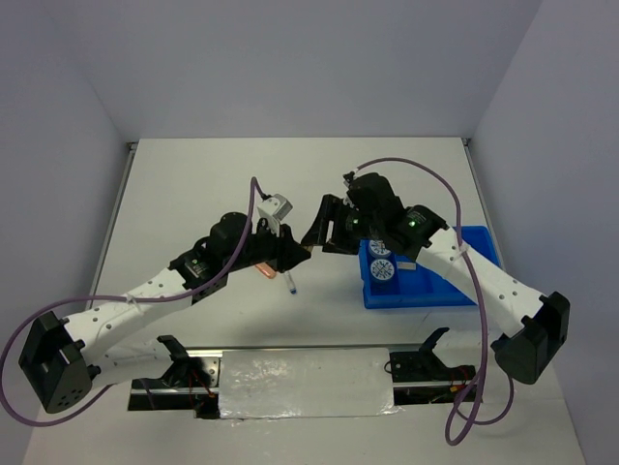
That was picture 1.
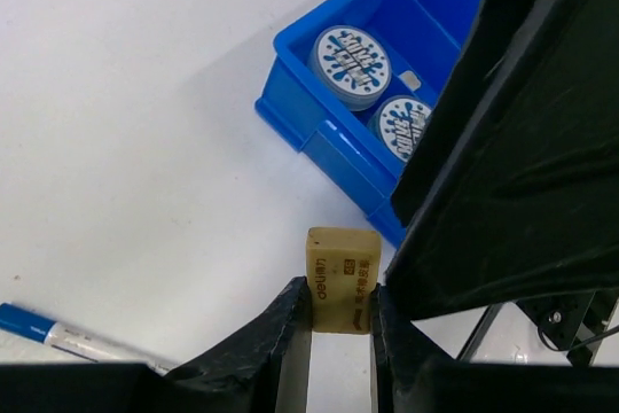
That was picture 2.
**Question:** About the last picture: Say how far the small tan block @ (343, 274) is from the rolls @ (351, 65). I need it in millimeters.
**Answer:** 255

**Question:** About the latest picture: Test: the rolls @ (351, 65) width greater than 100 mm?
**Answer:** No

